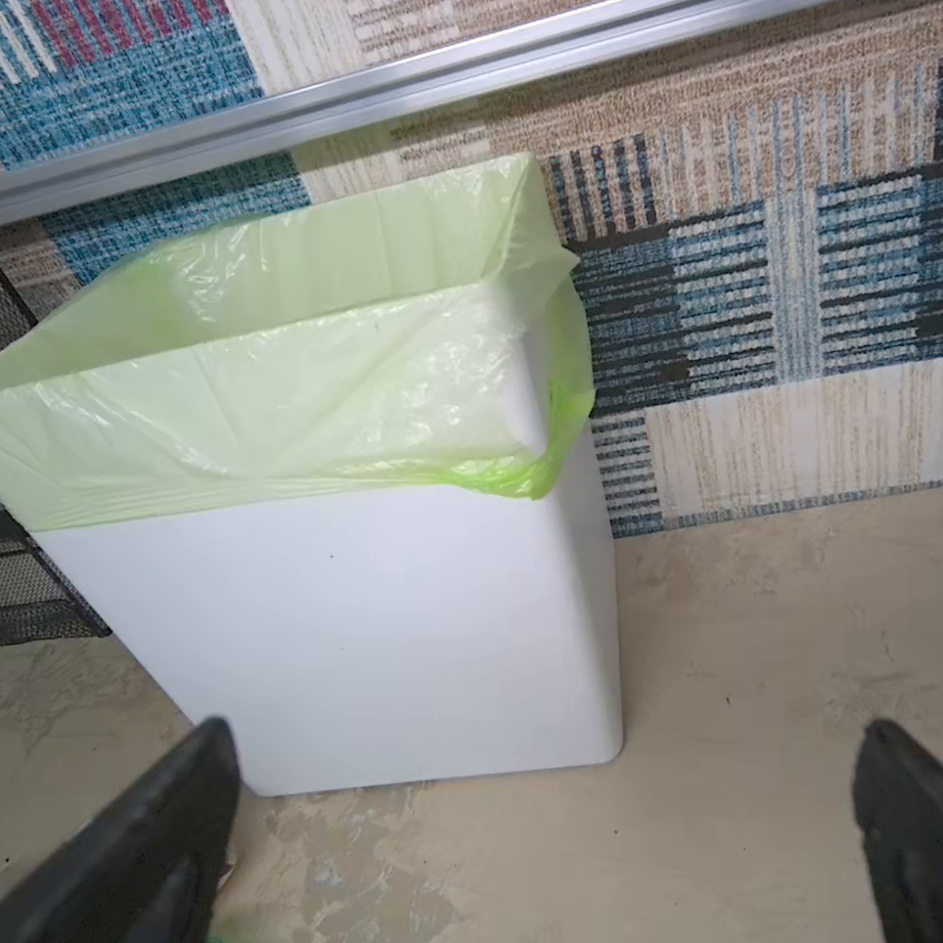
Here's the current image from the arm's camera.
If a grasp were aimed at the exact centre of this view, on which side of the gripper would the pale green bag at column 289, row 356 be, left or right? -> left
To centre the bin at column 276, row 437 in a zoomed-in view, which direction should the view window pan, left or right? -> left
